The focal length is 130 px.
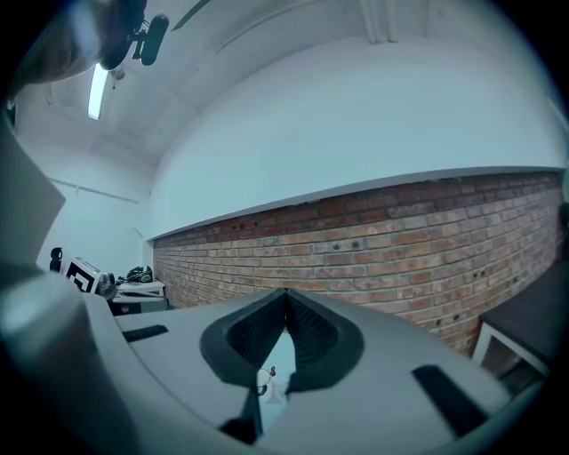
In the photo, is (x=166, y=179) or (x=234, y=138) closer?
(x=234, y=138)

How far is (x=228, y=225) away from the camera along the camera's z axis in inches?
35.61

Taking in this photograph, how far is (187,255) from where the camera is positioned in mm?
1146

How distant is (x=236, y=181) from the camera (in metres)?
0.725

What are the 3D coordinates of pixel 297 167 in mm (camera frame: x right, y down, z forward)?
(54, -252, 563)

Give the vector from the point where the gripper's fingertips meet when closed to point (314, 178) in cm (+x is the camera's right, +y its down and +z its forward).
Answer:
(12.5, -24.2, 41.5)

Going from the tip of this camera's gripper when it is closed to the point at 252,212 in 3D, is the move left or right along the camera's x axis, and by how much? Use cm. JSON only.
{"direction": "left", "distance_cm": 17.9}

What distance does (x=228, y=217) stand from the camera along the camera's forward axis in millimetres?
797

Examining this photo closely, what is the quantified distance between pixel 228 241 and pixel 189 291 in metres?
0.777

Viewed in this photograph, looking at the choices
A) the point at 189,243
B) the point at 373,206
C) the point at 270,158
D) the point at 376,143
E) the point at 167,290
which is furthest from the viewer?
the point at 167,290

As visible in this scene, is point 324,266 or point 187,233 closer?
point 324,266

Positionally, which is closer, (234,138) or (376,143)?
(376,143)

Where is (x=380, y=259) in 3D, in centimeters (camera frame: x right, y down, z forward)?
(39.6, 14.8, 48.5)

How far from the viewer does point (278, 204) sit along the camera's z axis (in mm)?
640

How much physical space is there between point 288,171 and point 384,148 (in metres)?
0.410

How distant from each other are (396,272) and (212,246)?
1.144 m

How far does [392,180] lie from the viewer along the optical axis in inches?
16.63

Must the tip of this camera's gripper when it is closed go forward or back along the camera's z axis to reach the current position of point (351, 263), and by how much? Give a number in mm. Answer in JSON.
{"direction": "forward", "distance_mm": 429}

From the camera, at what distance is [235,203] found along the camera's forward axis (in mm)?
706

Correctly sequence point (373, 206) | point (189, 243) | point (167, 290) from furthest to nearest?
point (167, 290) > point (189, 243) > point (373, 206)

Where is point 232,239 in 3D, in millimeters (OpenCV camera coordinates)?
(-357, 100, 871)

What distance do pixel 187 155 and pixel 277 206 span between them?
1.360 meters

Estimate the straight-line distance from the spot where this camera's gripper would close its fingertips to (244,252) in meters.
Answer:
0.748

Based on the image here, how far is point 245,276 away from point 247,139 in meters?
0.856

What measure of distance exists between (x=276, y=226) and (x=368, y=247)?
0.462m

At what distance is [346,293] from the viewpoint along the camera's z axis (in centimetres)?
52.3

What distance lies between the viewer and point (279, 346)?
50.3 cm
